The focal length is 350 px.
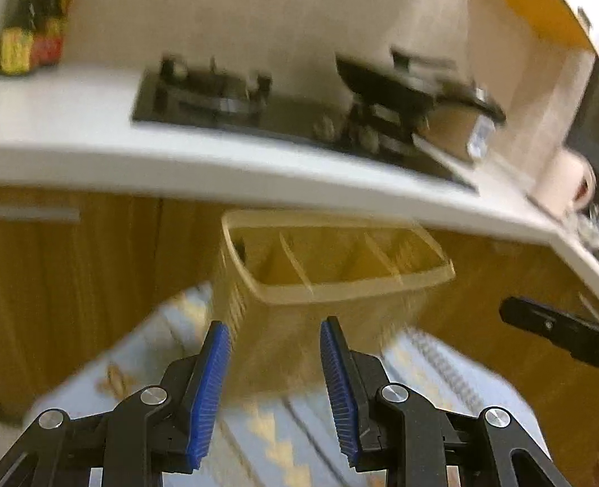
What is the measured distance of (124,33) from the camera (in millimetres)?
684

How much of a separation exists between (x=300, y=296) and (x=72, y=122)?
1.251 ft

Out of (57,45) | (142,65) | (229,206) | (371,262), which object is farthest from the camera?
(142,65)

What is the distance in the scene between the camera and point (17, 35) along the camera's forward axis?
0.397 m

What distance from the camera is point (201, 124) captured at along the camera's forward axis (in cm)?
46.3

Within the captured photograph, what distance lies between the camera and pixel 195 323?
1.070ft

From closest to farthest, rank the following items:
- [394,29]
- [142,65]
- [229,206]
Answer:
[229,206] → [142,65] → [394,29]

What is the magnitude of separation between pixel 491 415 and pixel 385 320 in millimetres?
199

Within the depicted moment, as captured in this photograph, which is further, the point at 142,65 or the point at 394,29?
the point at 394,29

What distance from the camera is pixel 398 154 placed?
694 millimetres

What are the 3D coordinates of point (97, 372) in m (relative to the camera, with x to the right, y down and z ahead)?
(-0.169, 0.110, 0.243)

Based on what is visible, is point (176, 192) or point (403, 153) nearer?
point (176, 192)

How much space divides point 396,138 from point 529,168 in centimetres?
93.0

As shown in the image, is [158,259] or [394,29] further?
[394,29]

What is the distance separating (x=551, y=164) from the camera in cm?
95.8

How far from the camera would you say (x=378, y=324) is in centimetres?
26.5

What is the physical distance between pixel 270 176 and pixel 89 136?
0.750 ft

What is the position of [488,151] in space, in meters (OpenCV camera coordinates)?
(0.894, -0.429, 1.414)

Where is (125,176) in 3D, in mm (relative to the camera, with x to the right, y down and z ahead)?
(-196, -77, 353)

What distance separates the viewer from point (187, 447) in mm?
63

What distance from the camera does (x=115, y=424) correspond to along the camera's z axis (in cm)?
6.3

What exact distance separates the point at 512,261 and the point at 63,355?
44.47 inches

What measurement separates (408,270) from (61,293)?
1.537 ft
